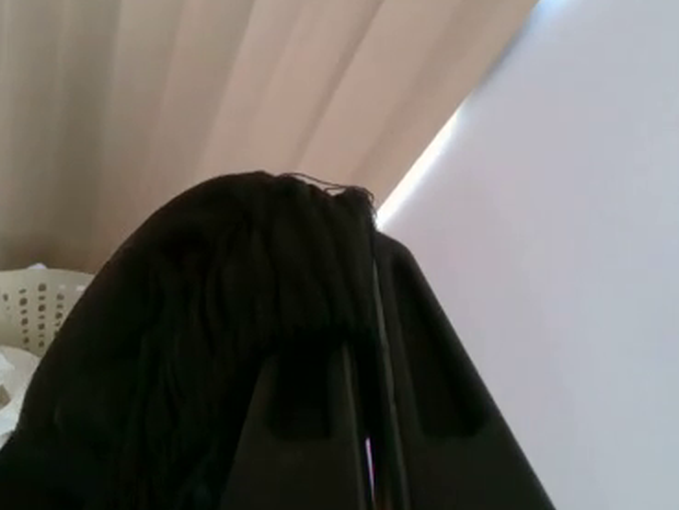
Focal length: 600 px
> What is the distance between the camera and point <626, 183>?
80.4 cm
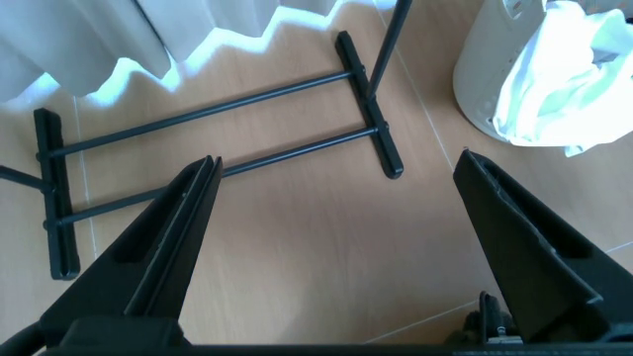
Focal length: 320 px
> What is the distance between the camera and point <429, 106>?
83.2 cm
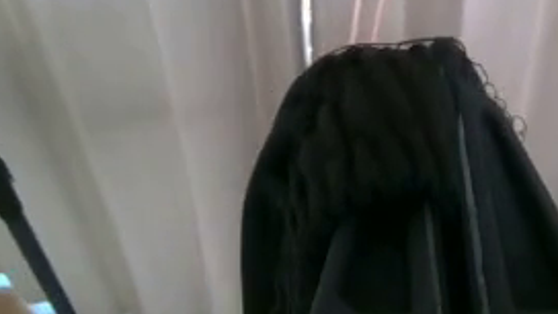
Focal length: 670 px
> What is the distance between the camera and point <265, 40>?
89.3 cm
